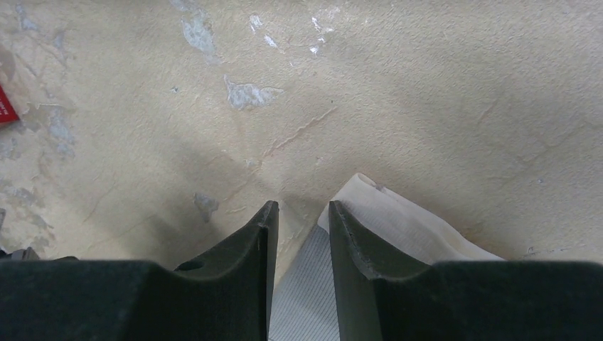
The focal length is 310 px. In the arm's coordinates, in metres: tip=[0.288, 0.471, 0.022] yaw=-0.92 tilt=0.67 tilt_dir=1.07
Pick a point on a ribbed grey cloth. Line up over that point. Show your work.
Ribbed grey cloth: pixel (304, 308)
Spot straight below the gripper: (309, 200)
Gap right in the picture ≈ -0.003 m
Gap up in the picture ≈ -0.068 m
Picture right, in the arm's axes = (cos(yaw), sin(yaw)) = (cos(-0.92), sin(-0.92)) = (0.606, -0.796)
Picture up, in the arm's axes = (-sin(yaw), cos(yaw)) = (0.796, 0.606)
Move = gap right * picture right + gap up * picture up = -0.003 * (0.606, -0.796) + (-0.068) * (0.796, 0.606) = (-0.056, -0.039) m
Target = tip + move = (0.288, 0.471) + (-0.056, -0.039) = (0.232, 0.432) m
Length of the move = sqrt((-0.056)^2 + (-0.039)^2) = 0.068 m
Lined up already (within 0.02 m)? 0.068 >= 0.02, so no
